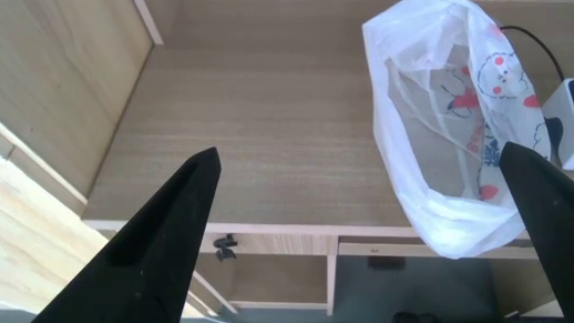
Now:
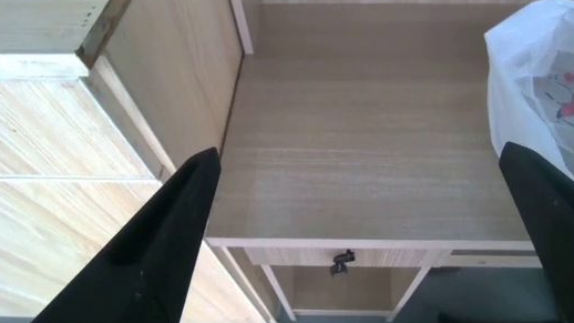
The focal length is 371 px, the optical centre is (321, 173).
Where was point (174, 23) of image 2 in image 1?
[28, 7]
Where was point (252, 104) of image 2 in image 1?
[151, 93]
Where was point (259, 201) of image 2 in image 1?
[140, 185]
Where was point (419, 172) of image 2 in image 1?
[302, 159]
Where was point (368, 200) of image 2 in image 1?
[246, 185]
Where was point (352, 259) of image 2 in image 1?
[234, 243]
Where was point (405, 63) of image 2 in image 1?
[310, 55]
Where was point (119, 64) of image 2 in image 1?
out of view
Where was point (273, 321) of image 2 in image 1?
[212, 313]
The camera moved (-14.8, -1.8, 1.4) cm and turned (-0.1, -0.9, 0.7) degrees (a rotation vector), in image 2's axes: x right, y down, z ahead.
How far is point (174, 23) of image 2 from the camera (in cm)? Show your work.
Same point in image 1: (28, 7)
Lens distortion: small
Without the rotation = (28, 7) rotated by (0.1, 0.9, -0.7) degrees = (35, 12)
Parallax in x = 35 - 174 = -139 px
Pixels from centre = 35 - 321 = -286 px
Depth = (focal length * move right - pixels from centre * move ahead) / parallax = (371 * (-14.8) - (-286) * 1.4) / (-139) = (-5490.8 - (-400.4)) / (-139) = -5090.4 / (-139) = 36.6 cm
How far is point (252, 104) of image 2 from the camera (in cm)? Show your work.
Same point in image 1: (151, 93)
Lens distortion: small
Without the rotation = (151, 93) rotated by (0.1, 0.9, -0.7) degrees = (157, 95)
Parallax in x = 157 - 252 = -95 px
Pixels from centre = 157 - 321 = -164 px
Depth = (focal length * move right - pixels from centre * move ahead) / parallax = (371 * (-14.8) - (-164) * 1.4) / (-95) = (-5490.8 - (-229.6)) / (-95) = -5261.2 / (-95) = 55.4 cm
